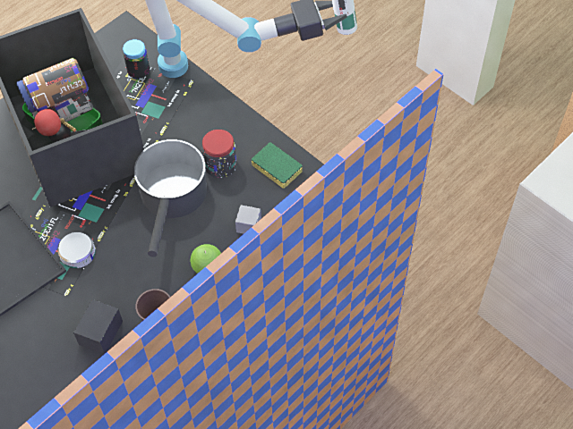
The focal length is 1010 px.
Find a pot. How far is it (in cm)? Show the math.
Location: (170, 182)
Opposite edges: (142, 201), (206, 190)
Size in the image = √((206 − 142)² + (201 − 190)²) = 65 px
True size ≈ 15.5 cm
Distance from the camera = focal length × true size ÷ size in the image = 1010 × 15.5 ÷ 65 = 240.8 cm
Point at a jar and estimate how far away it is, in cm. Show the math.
Location: (136, 59)
Opposite edges: (132, 40), (140, 77)
Size in the image = √((140 − 132)² + (77 − 40)²) = 38 px
True size ≈ 10.2 cm
Distance from the camera = focal length × true size ÷ size in the image = 1010 × 10.2 ÷ 38 = 271.1 cm
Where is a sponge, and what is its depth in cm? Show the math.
Location: (277, 164)
Opposite edges: (259, 152), (295, 178)
Size in the image = √((295 − 259)² + (178 − 152)²) = 44 px
True size ≈ 11.6 cm
Distance from the camera = focal length × true size ÷ size in the image = 1010 × 11.6 ÷ 44 = 266.3 cm
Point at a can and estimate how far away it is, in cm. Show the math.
Location: (76, 249)
Opposite edges: (60, 258), (92, 241)
Size in the image = √((92 − 60)² + (258 − 241)²) = 36 px
True size ≈ 8.5 cm
Distance from the camera = focal length × true size ÷ size in the image = 1010 × 8.5 ÷ 36 = 238.5 cm
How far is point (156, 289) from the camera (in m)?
2.264
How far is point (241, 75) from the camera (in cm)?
390.4
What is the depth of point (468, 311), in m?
3.350
